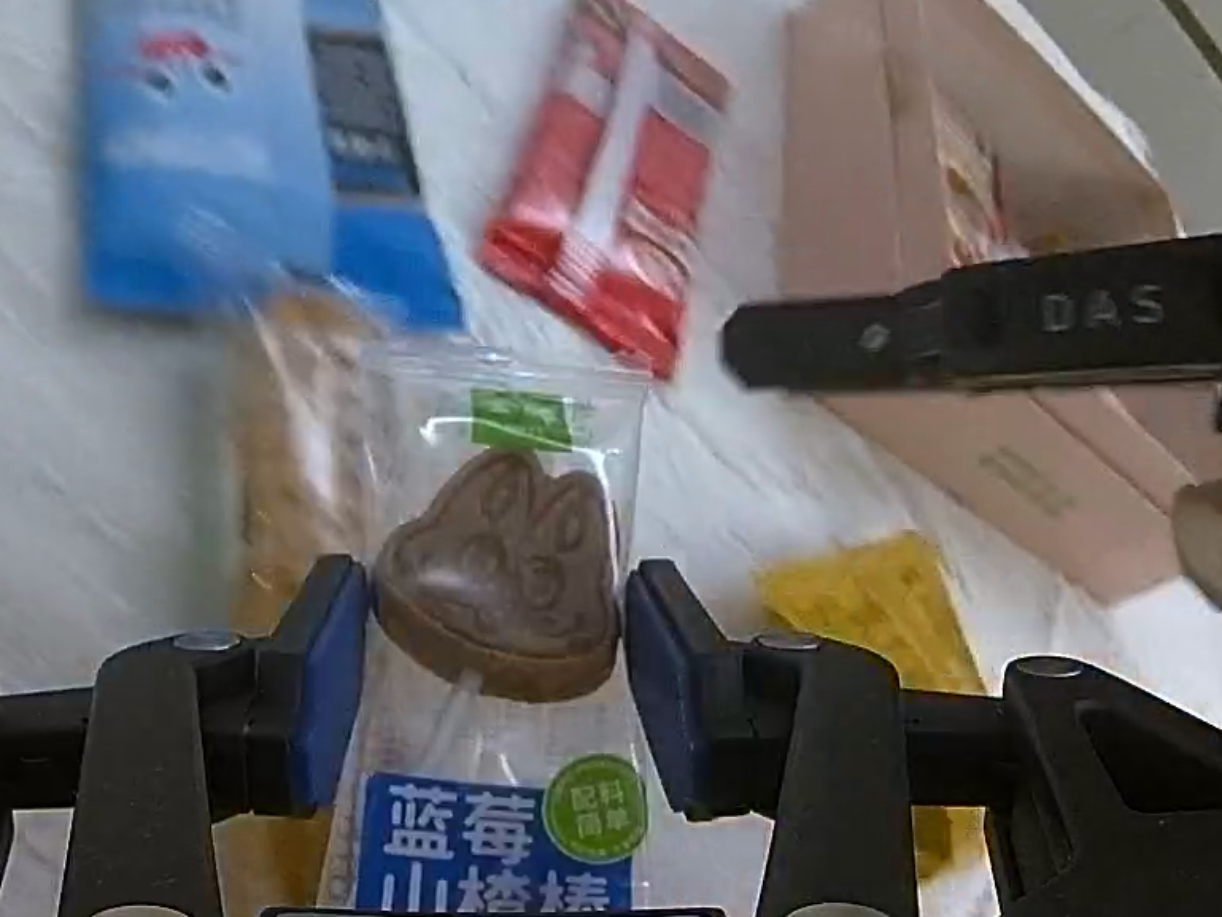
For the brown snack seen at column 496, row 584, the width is 2.8 cm.
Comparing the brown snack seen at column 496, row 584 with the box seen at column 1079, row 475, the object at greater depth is the box.
